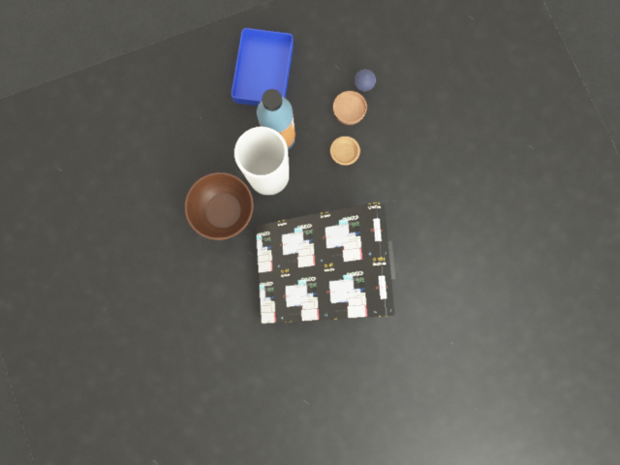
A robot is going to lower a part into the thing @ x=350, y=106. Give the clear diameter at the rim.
about 5.7 cm

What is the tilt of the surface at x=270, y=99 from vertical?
about 90°

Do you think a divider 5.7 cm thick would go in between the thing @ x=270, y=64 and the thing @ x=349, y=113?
yes

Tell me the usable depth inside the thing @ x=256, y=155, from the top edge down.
about 13.6 cm

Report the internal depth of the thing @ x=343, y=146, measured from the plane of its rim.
about 1.2 cm

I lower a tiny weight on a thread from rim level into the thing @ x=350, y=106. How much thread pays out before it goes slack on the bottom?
about 1.3 cm

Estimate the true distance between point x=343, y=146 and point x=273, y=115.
about 18.9 cm

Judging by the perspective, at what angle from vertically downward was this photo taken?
about 8°

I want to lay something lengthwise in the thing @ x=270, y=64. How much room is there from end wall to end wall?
about 13.1 cm

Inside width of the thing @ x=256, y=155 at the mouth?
about 7.3 cm

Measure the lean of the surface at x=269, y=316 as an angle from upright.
about 57°

